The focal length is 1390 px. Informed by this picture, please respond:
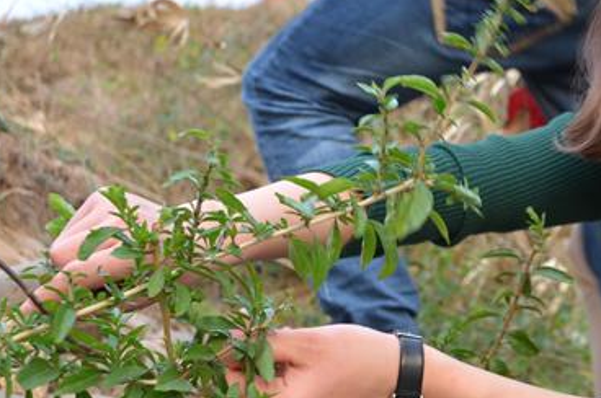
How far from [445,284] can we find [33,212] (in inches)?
53.5

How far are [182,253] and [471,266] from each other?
353 centimetres

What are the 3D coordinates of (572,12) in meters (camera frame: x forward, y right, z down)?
(3.06, 0.60, -0.41)

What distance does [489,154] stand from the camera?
2312 mm

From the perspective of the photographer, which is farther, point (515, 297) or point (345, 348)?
point (515, 297)

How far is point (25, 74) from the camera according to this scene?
5.89 metres

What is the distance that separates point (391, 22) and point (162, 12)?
366 centimetres

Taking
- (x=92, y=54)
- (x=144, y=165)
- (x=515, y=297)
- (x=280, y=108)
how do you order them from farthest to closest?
1. (x=92, y=54)
2. (x=144, y=165)
3. (x=280, y=108)
4. (x=515, y=297)

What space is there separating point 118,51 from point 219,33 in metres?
0.51

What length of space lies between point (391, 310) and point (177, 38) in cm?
365

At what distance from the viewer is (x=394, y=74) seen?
313 centimetres

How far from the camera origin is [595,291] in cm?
362

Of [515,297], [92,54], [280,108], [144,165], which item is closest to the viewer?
[515,297]

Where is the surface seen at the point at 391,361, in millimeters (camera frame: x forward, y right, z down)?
(1581, 103, 185)

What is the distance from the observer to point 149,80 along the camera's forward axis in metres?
6.62

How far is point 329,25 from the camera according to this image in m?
3.15

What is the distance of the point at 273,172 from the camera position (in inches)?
129

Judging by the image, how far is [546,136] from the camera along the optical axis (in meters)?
2.39

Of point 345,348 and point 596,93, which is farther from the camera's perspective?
point 596,93

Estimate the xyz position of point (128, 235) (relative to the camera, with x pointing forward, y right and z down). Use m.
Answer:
(1.45, -0.18, 0.04)

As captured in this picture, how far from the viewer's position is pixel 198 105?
620 centimetres

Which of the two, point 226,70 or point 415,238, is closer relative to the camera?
point 415,238

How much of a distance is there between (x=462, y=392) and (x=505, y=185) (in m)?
0.75
